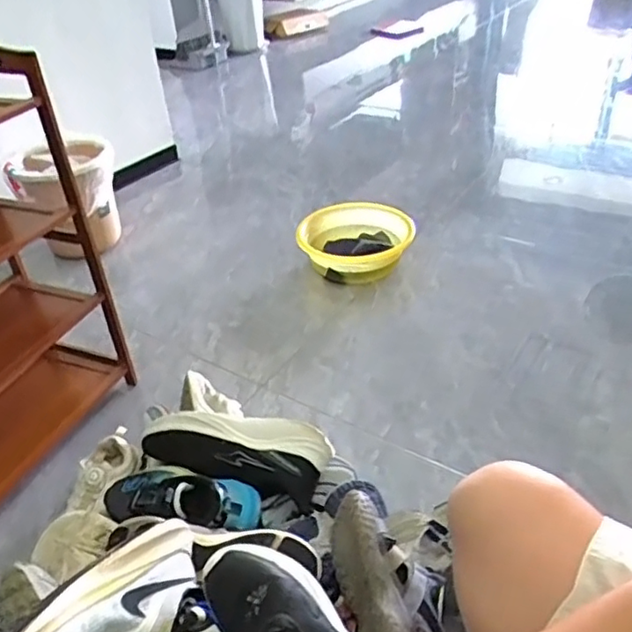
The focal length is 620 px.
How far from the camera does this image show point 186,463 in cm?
91.9

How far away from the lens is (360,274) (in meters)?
1.446

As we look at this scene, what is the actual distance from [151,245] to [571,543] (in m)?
1.337

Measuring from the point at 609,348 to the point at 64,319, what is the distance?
107.9cm

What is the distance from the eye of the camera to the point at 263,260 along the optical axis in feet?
5.716

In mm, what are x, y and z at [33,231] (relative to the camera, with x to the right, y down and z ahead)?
(-483, -144, 1057)

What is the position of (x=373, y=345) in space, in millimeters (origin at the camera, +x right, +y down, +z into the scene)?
(120, 62, 1289)

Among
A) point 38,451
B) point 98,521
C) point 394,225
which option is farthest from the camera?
point 394,225

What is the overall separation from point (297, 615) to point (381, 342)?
2.390 feet

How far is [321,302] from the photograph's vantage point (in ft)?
4.712

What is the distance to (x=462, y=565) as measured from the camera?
1.608 ft

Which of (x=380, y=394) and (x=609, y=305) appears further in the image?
(x=609, y=305)

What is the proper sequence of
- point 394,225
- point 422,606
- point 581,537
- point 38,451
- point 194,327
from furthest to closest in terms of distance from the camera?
point 394,225 → point 194,327 → point 38,451 → point 422,606 → point 581,537

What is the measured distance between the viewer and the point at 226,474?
0.888m

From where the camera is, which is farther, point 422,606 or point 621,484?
point 621,484

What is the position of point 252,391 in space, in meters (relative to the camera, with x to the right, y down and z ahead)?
(-0.125, 0.147, 1.209)

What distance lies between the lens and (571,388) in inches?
46.37

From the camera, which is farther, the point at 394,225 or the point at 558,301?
the point at 394,225

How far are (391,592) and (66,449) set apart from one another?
2.224 feet

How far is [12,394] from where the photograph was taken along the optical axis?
1.137 metres

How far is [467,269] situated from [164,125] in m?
1.227

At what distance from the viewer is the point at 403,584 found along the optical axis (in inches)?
29.57

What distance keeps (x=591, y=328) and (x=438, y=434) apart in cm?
49.6
